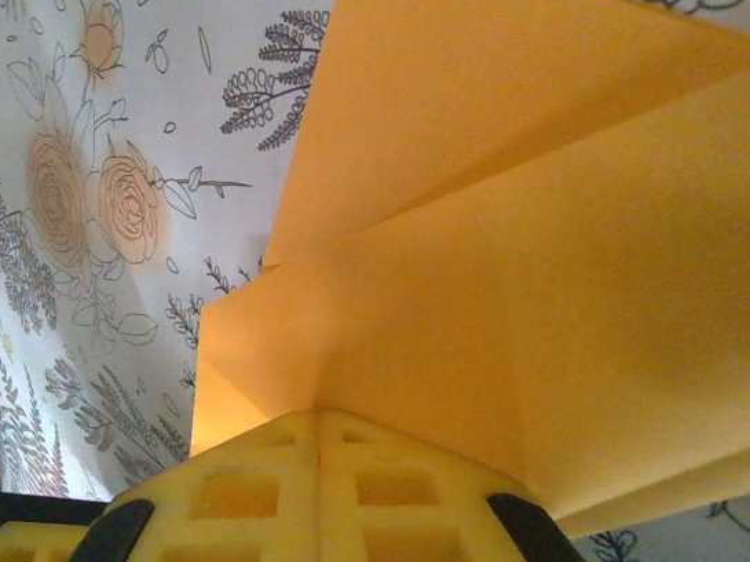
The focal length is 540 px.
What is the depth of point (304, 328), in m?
0.089
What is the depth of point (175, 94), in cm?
10.6
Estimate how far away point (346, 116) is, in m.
0.077
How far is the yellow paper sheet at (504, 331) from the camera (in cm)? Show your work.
Physical span ≈ 4.3 cm
Endpoints: (448, 196), (585, 526)
Span in pixels = √((585 − 448)² + (526 − 196)²) = 357 px
Distance from the camera = focal length × physical span / span in pixels = 540 × 4.3 / 357 = 6.5 cm
